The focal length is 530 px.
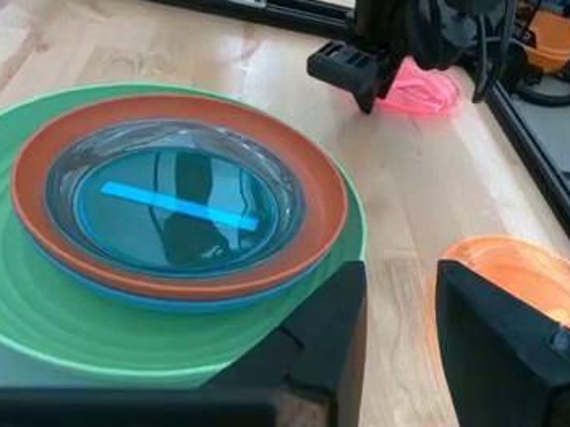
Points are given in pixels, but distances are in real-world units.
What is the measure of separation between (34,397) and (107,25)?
1.914 feet

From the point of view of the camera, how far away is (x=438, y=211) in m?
0.438

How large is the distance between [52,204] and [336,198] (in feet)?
0.541

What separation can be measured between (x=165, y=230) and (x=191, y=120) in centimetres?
10.0

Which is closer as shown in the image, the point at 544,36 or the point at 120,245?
the point at 120,245

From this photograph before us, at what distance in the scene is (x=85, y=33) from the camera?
531 millimetres

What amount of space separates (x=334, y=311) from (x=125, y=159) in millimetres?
306

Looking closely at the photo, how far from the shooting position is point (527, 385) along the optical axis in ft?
0.200

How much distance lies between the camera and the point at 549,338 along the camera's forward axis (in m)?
0.067

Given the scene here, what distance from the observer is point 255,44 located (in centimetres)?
59.9

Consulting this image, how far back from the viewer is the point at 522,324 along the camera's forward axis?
0.072 meters

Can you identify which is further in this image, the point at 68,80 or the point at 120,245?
the point at 68,80

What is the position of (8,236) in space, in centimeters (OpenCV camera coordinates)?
(-15.5, 1.3, 31.5)

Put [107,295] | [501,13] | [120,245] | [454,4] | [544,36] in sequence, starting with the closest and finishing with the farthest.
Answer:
[107,295]
[120,245]
[454,4]
[501,13]
[544,36]

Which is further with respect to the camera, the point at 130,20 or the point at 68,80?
the point at 130,20

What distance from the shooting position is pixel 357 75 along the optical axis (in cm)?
44.0

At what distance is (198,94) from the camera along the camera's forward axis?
1.337 feet

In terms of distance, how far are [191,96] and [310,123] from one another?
0.136 metres

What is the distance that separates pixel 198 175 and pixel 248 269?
0.099m

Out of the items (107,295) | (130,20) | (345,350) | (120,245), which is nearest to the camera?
(345,350)

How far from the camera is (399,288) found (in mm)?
363

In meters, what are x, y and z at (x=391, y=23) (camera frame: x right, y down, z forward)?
(0.095, -0.170, 0.451)

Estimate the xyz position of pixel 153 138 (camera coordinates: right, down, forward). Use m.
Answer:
(-0.090, -0.052, 0.372)
